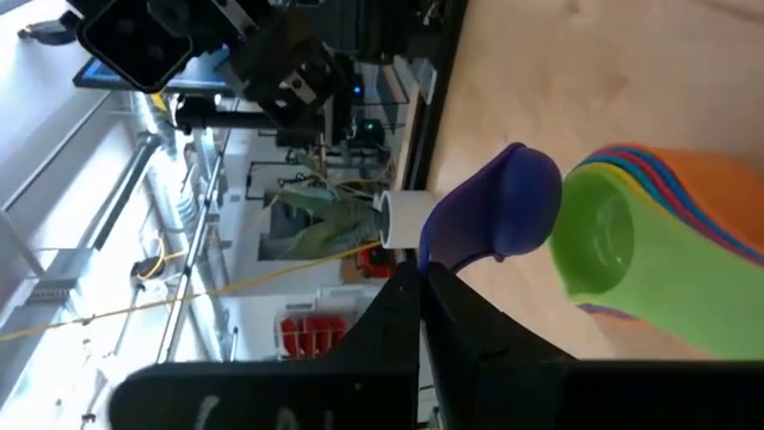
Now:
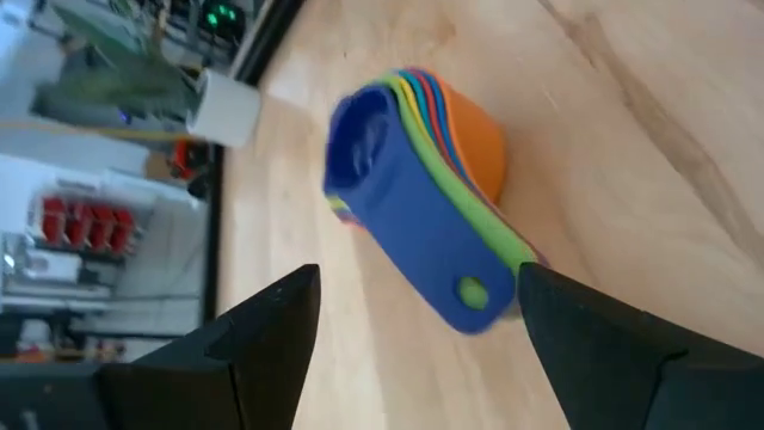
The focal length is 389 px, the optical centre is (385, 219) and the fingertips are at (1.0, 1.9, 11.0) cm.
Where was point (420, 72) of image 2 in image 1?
[629, 152]
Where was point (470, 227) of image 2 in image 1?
out of view
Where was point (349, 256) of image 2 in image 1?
[598, 338]
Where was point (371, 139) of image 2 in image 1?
[605, 225]
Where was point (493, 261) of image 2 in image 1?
out of view
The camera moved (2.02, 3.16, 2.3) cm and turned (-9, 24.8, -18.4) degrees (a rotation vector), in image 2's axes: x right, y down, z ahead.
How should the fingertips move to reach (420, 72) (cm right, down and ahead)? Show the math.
Same point in image 1: (629, 152)
Lens distortion: small
With the camera's turn undone = (629, 152) rotated by (9, -24.8, 18.4) degrees = (456, 149)
Shift in y = 149 − 72 = 77 px
Pixels from centre = 149 − 219 = -70 px
Depth = (focal length × move down − pixels from centre × move ahead) / shift = (389 × 3.16 − (-70) × 2.3) / 77 = (1229.24 − (-161)) / 77 = 1390.24 / 77 = 18.1 cm
Right of the camera = (x − centre x) × depth / focal length = (420 − 385) × 18.1 / 389 = 1.6 cm
Down from the camera = (y − centre y) × depth / focal length = (72 − 219) × 18.1 / 389 = -6.8 cm
From the fingertips = (right, down, depth) − fingertips = (1.6, -6.8, 18.1) − (1.0, 1.9, 11.0) = (0.6, -8.7, 7.1) cm
Between the fingers? no
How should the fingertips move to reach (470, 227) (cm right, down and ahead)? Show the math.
Same point in image 1: out of view, so can't triangulate
Depth by eye ≈ 14.0 cm
Right of the camera = (x − centre x) × depth / focal length = (470 − 385) × 14.0 / 389 = 3.1 cm
Down from the camera = (y − centre y) × depth / focal length = (227 − 219) × 14.0 / 389 = 0.3 cm
From the fingertips = (right, down, depth) − fingertips = (3.1, 0.3, 14.0) − (1.0, 1.9, 11.0) = (2.1, -1.6, 3.0) cm
Between the fingers? no
